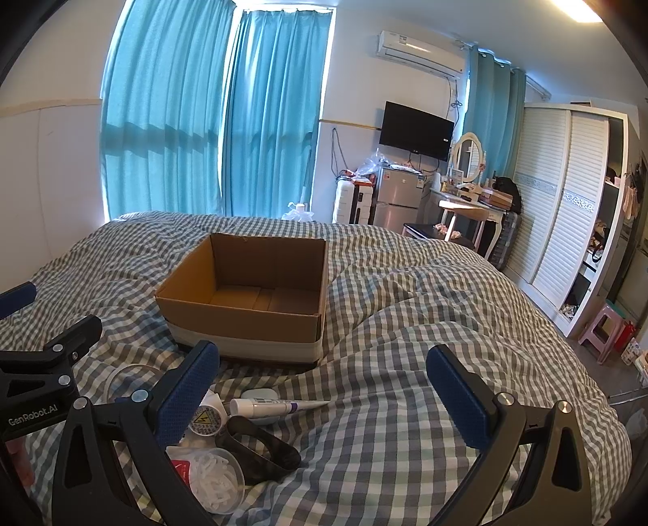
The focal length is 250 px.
Q: Give me the range from the camera to the point at (332,346). Answer in inches. Tell me briefly.
A: About 14 inches from the camera.
Q: Tell me if the point at (354,249) is nearer to the camera than 10 inches.
A: No
Q: Not the pixel distance, the real one: how far is the point at (141,328) from the point at (245,228), in inches? Tell me briefly.
A: Roughly 18 inches.
Q: Find the distance between the point at (318,119) and the camera. Answer in inches. Answer in a sentence.
A: The depth is 80 inches.
Q: From where the camera is, is the point at (379,239) the more distant one compared to the point at (141,328)?
A: Yes
Q: How far does the point at (264,192) lie from the point of view of this shot, in inches? Tell me briefly.
A: Roughly 94 inches from the viewpoint.
Q: how far away is the point at (245,228) from the camera in this shot
Answer in inches. Tell me briefly.
A: 27 inches from the camera.
